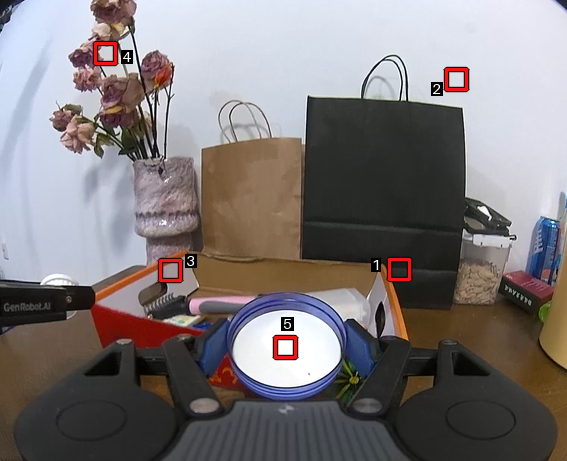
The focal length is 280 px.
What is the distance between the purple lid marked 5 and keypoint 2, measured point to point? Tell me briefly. Just about 0.59 metres.
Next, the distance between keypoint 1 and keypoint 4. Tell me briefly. Close to 0.96 metres.
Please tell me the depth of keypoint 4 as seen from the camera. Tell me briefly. Roughly 0.58 metres.
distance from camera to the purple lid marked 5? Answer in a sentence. The depth is 0.13 metres.
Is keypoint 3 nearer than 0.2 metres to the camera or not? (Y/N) N
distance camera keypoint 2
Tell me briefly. 0.42 metres from the camera.
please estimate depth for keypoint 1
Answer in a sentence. The camera is 0.40 metres from keypoint 1.
